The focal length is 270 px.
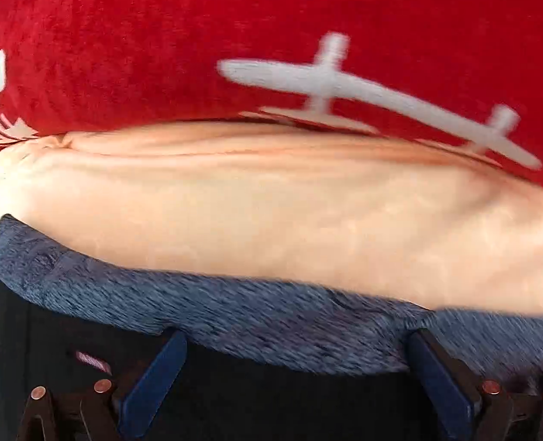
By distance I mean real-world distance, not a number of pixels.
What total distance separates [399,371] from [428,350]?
0.029 meters

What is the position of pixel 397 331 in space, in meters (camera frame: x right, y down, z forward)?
(0.060, 0.052, 0.108)

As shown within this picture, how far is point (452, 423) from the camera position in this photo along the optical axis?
0.051 meters

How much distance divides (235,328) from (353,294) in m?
0.058

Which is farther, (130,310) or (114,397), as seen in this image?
(130,310)

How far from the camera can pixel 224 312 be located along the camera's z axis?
11.9 cm

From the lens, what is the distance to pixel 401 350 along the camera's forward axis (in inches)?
4.11

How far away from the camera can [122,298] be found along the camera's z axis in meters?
0.124

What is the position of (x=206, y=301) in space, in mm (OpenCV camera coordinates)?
(-32, 38, 121)

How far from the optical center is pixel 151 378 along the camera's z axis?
0.247ft

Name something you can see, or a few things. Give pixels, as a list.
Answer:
- peach-coloured sheet (293, 226)
- small pink label (93, 362)

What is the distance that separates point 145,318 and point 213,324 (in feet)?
0.128

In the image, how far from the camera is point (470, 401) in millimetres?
48

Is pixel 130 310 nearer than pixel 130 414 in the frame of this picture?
No

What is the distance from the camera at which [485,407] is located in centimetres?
4.4

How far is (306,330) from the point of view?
11.4 centimetres
